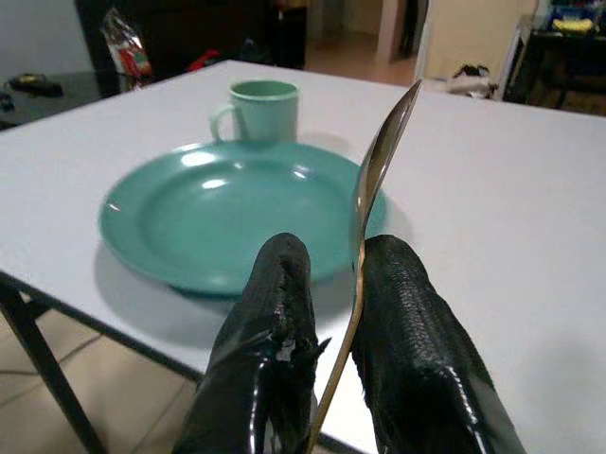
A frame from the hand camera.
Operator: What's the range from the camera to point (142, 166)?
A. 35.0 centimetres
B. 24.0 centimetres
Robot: A. 35.0 centimetres
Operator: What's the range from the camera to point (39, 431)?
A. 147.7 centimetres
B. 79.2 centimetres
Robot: B. 79.2 centimetres
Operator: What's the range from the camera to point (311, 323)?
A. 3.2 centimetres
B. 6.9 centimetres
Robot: B. 6.9 centimetres
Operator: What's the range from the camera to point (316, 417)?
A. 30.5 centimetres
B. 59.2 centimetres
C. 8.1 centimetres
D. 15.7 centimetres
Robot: C. 8.1 centimetres
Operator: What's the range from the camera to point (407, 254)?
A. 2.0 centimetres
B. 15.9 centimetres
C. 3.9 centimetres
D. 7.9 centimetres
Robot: D. 7.9 centimetres
